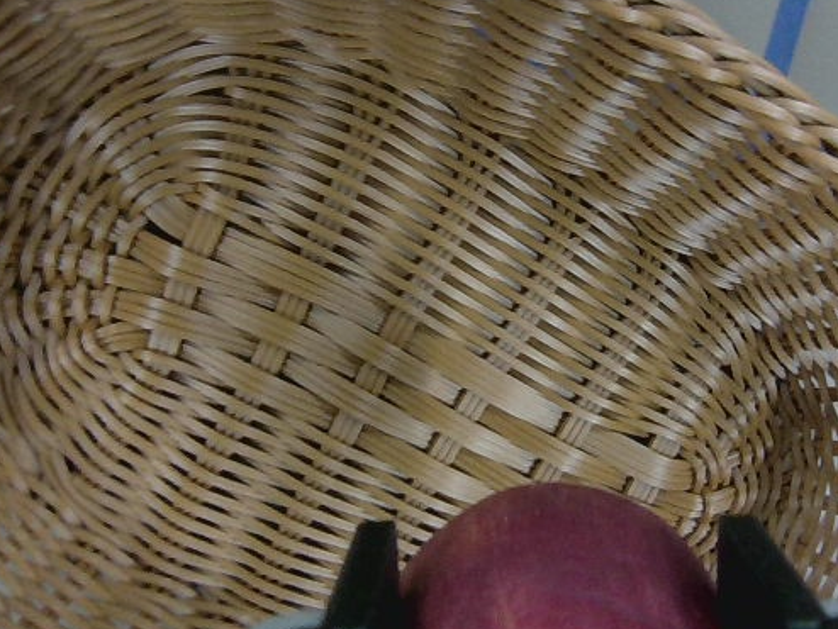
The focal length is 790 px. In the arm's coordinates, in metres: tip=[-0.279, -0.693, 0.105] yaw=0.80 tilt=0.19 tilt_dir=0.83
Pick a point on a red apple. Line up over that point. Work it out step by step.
Red apple: pixel (552, 582)
Where the gripper would land: (555, 556)
Offset right in the image ≈ -0.008 m
Offset up in the image ≈ 0.008 m (as if seen from straight overhead; perspective puts the point's pixel below the landing spot)
Image right, in the arm's axes = (cos(yaw), sin(yaw)) = (cos(0.80), sin(0.80)) = (0.697, 0.717)
Image up, in the arm's axes = (-sin(yaw), cos(yaw)) = (-0.717, 0.697)
Move = offset right * image right + offset up * image up = -0.008 * (0.697, 0.717) + 0.008 * (-0.717, 0.697) = (-0.011, 0.000) m
Goal = tip + move = (-0.279, -0.693) + (-0.011, 0.000) = (-0.290, -0.693) m
Distance to move = sqrt((-0.011)^2 + 0.000^2) = 0.011 m
Lined up before moving (within 0.02 m)? 0.011 < 0.02, so yes
